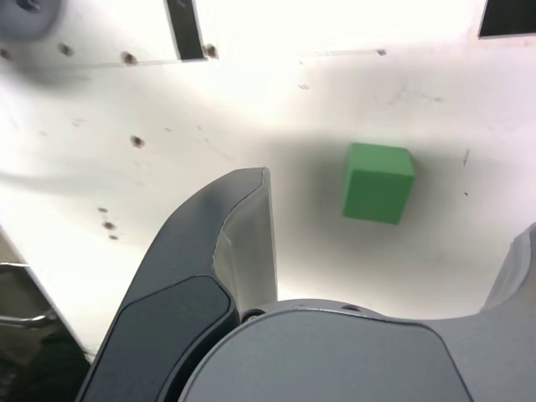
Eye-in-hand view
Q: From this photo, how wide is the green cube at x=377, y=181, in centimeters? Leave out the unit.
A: 4.1
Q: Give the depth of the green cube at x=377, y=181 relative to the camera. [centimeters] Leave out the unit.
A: 20.8
